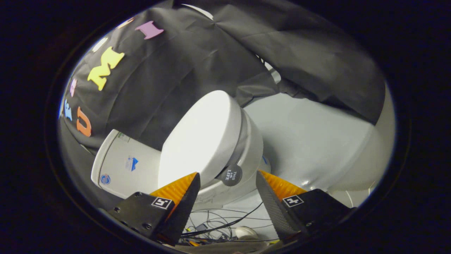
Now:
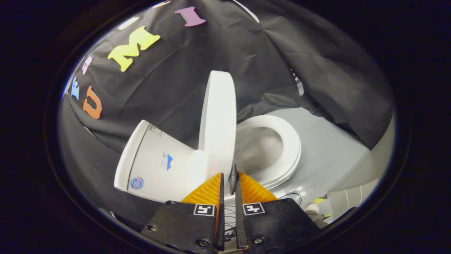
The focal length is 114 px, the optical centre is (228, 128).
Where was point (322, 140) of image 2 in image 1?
[309, 125]
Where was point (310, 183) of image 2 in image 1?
[302, 180]
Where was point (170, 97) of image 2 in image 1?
[145, 107]
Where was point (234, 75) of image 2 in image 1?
[201, 75]
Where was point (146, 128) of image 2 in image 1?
[115, 136]
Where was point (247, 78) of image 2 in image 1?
[213, 74]
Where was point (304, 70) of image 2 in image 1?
[265, 50]
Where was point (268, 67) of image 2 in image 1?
[232, 59]
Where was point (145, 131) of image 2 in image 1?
[113, 139]
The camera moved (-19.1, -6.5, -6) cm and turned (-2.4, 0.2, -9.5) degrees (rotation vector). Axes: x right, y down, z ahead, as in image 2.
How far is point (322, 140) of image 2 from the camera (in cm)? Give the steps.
Same point in image 1: (309, 125)
Lens distortion: too large to triangulate
Estimated depth ≈ 57.0 cm
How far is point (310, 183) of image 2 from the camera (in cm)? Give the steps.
Same point in image 1: (302, 180)
Lens distortion: too large to triangulate
Estimated depth ≈ 44.2 cm
